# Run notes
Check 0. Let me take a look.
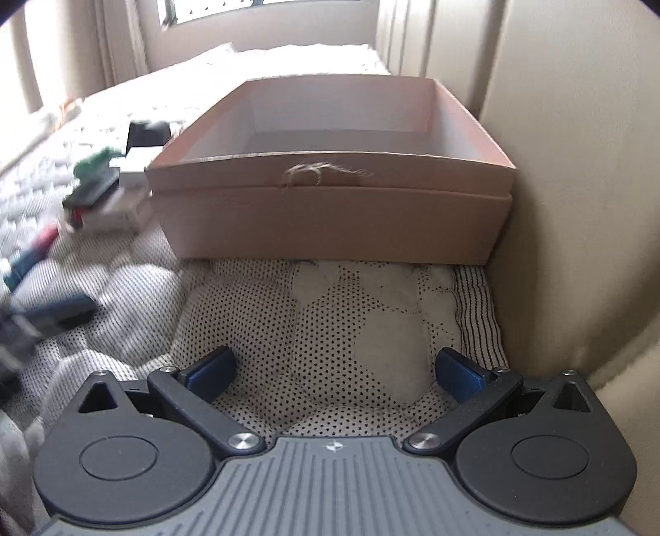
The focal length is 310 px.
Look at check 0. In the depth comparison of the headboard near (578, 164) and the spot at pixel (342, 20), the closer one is the headboard near (578, 164).
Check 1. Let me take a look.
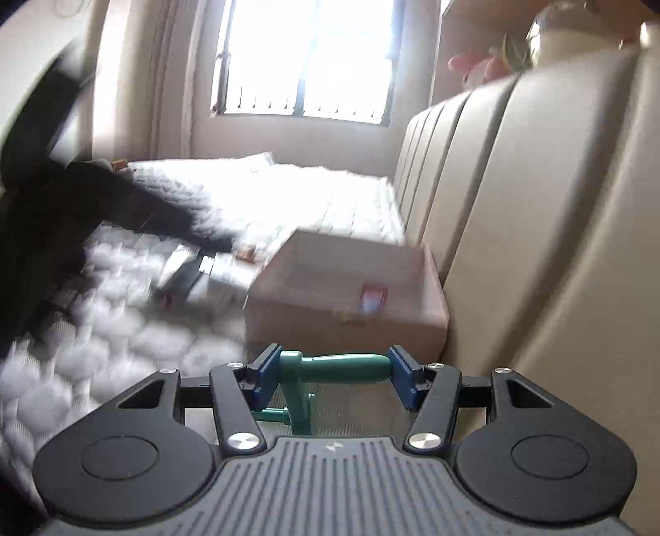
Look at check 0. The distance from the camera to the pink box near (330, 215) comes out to 16cm.
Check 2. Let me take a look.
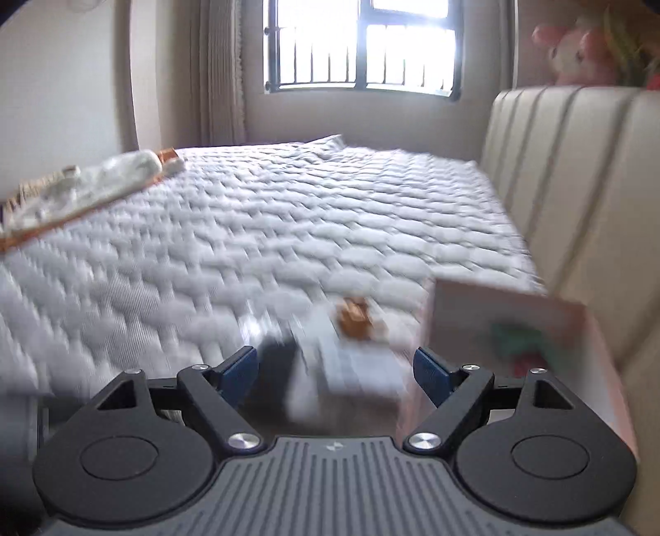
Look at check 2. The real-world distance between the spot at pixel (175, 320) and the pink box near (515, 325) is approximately 41cm.
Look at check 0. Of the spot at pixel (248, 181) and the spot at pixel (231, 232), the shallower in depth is the spot at pixel (248, 181).
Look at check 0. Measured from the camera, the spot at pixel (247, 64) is 73cm away.
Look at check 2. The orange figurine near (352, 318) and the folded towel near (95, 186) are 102cm apart.
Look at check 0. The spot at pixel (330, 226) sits 16cm from the camera.
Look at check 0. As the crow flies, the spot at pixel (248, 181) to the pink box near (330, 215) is 5cm.
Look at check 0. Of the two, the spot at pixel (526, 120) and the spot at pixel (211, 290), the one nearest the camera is the spot at pixel (526, 120).
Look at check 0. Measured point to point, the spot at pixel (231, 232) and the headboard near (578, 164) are 18cm apart.
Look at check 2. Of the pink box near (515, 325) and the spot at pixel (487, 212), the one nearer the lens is the pink box near (515, 325).
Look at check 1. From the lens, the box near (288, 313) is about 29cm away.
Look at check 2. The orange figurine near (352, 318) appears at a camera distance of 33cm.
